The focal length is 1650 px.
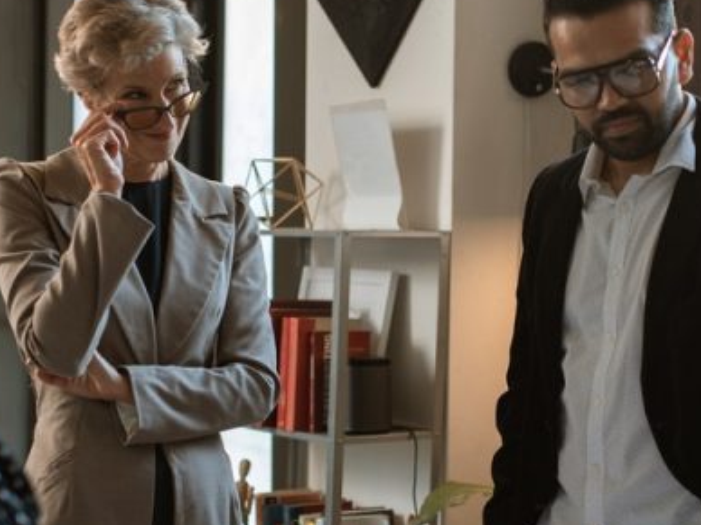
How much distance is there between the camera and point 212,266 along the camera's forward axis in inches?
110

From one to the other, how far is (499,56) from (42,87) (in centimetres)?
330

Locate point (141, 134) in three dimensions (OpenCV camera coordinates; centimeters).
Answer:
(-34, -21, 273)

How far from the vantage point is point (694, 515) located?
2213 millimetres

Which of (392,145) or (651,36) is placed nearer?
(651,36)

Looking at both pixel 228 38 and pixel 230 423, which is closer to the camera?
pixel 230 423

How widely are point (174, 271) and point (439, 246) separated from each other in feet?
4.93

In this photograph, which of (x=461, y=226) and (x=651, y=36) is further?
(x=461, y=226)

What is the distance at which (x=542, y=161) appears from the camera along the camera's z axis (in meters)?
4.19

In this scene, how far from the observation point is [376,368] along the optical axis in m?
4.19

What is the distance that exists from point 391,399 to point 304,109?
0.95 m

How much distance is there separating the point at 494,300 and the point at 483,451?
389mm

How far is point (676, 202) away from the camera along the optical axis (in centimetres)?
232

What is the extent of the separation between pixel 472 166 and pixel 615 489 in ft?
6.31

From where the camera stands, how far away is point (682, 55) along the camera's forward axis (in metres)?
2.40

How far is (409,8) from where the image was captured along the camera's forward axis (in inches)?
166

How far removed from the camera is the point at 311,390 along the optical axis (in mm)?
4194

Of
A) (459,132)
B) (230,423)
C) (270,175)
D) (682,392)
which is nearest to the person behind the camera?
(682,392)

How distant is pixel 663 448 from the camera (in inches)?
87.9

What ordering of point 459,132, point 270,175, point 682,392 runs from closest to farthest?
point 682,392 → point 459,132 → point 270,175

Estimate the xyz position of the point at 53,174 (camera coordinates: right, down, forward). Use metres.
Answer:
(-0.49, -0.14, 2.76)

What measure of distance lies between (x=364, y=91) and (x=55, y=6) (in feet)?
9.17

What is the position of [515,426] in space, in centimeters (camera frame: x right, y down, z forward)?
(25, 25, 248)
